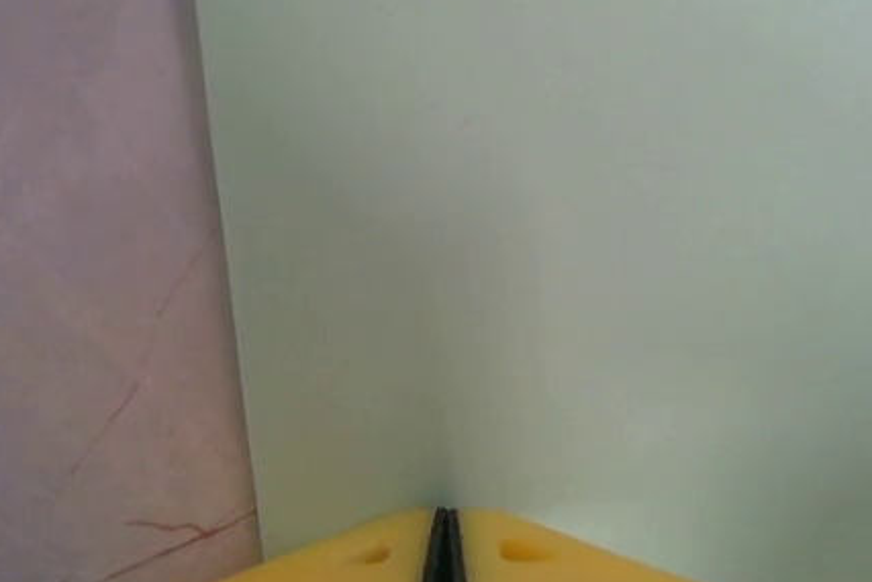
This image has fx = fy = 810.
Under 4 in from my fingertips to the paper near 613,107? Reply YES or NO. YES
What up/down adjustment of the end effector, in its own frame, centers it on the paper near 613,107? 1.9 in up
